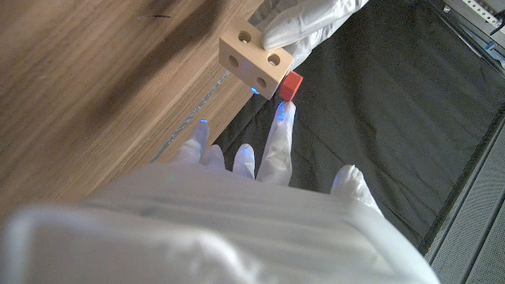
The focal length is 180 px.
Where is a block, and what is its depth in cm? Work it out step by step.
Pixel: (258, 65)
Edge pixels: (222, 34), (281, 79)
Apparent size = sqrt((281 - 222)^2 + (79 - 34)^2) = 74 px
Actual size ≈ 5.0 cm
Depth = focal length * actual size / apparent size = 180 * 5.0 / 74 = 12.2 cm
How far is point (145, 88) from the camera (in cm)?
22.9
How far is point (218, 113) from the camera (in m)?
0.490
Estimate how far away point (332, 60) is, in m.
0.695
